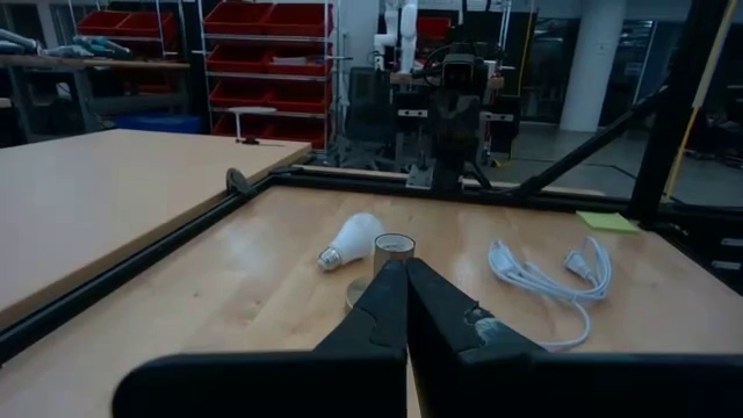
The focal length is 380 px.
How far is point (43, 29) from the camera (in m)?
3.583
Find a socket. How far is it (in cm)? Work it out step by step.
Position in the image: (394, 249)
Opposite edges: (372, 258), (411, 238)
Size in the image = √((411 − 372)² + (258 − 238)²) = 44 px
True size ≈ 4.5 cm
Depth = focal length × true size ÷ size in the image = 380 × 4.5 ÷ 44 = 38.9 cm
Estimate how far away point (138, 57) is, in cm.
379.9
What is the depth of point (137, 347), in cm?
32.9
